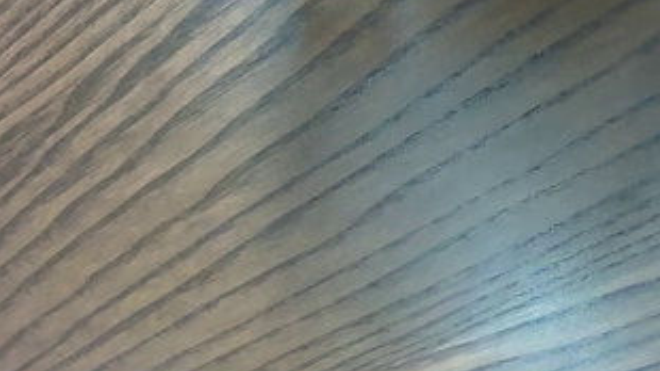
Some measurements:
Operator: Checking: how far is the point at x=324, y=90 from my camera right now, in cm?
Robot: 17.3 centimetres
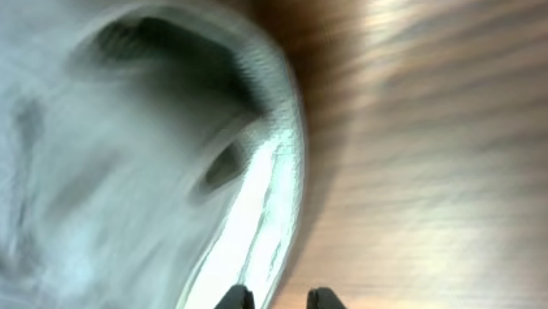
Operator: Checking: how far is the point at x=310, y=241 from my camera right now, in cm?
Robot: 18.1 centimetres
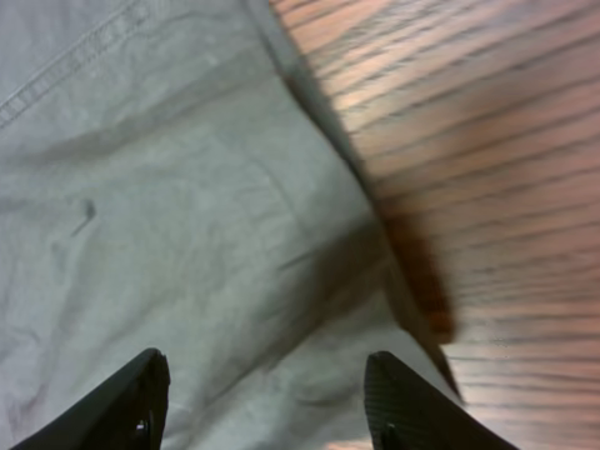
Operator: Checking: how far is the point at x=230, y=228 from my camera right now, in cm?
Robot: 19.5 centimetres
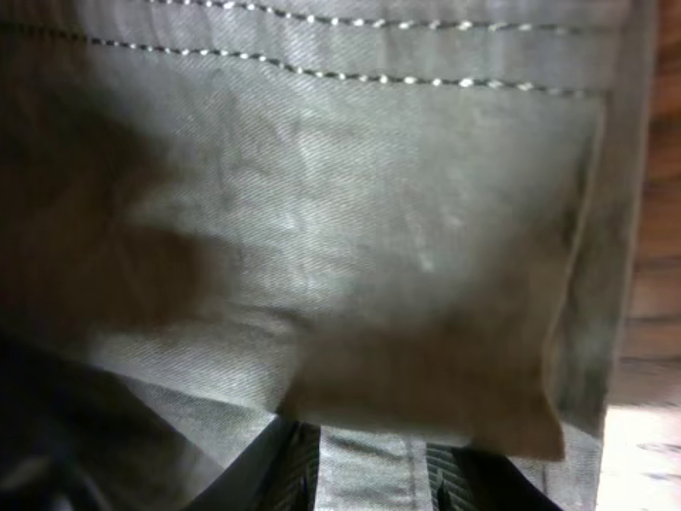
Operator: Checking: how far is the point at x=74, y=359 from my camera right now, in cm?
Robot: 14.1 centimetres
